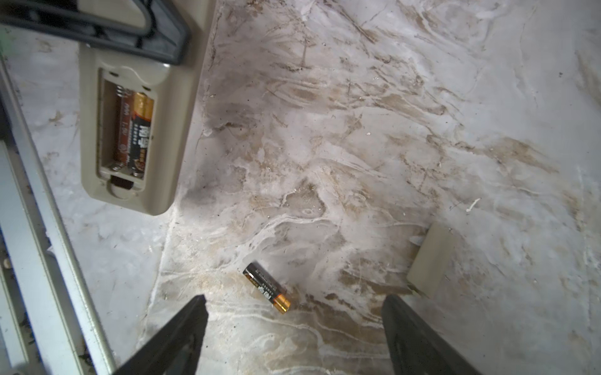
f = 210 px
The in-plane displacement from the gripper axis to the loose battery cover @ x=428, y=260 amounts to 11.0 cm right and 4.1 cm down.
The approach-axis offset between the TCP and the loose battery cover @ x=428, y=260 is 6.5 cm.
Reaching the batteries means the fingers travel 8.1 cm left, 5.9 cm up and 4.9 cm forward.
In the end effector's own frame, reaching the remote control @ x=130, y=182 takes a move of 9.6 cm left, 3.3 cm up and 5.2 cm forward.
